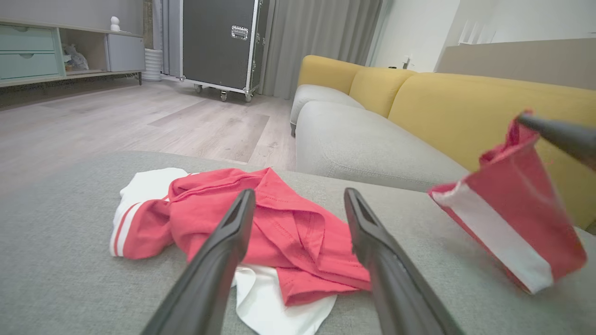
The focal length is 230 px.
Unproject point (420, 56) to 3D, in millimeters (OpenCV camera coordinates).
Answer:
(1009, -1009, 1837)

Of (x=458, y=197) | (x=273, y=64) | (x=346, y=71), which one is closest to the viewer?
(x=458, y=197)

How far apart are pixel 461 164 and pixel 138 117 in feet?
6.13

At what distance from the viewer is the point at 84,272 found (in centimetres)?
17.2

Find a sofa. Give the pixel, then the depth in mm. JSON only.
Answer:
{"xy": [373, 144], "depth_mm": 736}

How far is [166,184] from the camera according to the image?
25.7cm

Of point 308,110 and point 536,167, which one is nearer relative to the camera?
point 536,167

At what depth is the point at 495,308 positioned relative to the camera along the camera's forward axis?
21.0 cm

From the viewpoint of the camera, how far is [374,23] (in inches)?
119.93

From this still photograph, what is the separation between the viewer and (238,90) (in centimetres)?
238.3

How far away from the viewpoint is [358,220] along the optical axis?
8.8cm

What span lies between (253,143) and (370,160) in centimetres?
103.7

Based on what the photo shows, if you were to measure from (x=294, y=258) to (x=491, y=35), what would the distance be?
83.27 inches

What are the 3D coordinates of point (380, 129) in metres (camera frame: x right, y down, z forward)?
(0.346, -0.205, 0.951)

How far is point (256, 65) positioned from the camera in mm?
2618

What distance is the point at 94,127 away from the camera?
1250 millimetres

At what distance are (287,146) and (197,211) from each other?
143.4 centimetres

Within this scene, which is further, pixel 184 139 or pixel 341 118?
pixel 184 139
